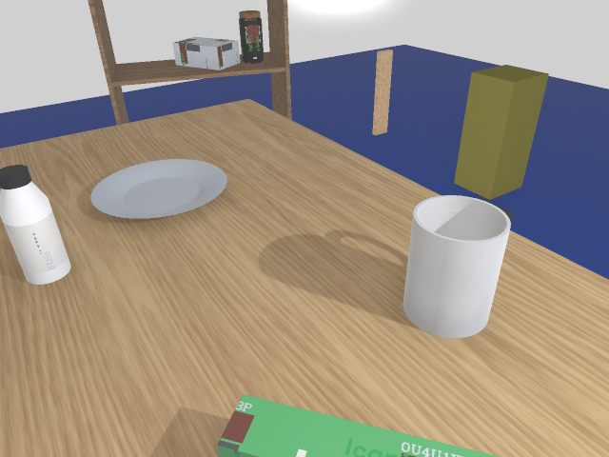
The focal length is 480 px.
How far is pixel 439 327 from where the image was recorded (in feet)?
1.440

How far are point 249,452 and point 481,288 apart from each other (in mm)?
236

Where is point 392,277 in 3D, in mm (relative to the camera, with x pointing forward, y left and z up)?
(520, -96, -53)

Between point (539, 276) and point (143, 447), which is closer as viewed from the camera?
point (143, 447)

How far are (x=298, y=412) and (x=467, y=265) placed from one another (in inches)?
7.19

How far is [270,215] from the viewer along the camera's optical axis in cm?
64.0

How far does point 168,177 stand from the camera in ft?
2.422

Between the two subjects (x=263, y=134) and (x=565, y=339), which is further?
(x=263, y=134)

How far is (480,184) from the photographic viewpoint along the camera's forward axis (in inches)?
103.22

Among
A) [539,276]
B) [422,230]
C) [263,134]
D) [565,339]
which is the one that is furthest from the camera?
[263,134]

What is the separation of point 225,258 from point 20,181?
0.223 m

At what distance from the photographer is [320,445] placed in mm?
312

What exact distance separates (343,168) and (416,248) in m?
0.358

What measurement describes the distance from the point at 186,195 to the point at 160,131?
0.975 feet

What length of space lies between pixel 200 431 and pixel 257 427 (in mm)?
64

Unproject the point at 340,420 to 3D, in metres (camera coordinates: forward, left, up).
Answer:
(0.327, -0.024, -0.131)

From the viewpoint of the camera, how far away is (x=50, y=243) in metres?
0.509

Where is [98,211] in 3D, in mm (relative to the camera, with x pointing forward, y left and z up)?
(659, 284, 23)

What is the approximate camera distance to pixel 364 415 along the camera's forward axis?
372 millimetres

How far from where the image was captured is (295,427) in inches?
12.71

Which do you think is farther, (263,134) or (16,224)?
(263,134)

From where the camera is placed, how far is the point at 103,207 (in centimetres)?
63.9

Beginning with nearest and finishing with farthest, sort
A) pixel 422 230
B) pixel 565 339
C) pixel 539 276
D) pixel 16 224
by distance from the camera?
1. pixel 422 230
2. pixel 565 339
3. pixel 16 224
4. pixel 539 276
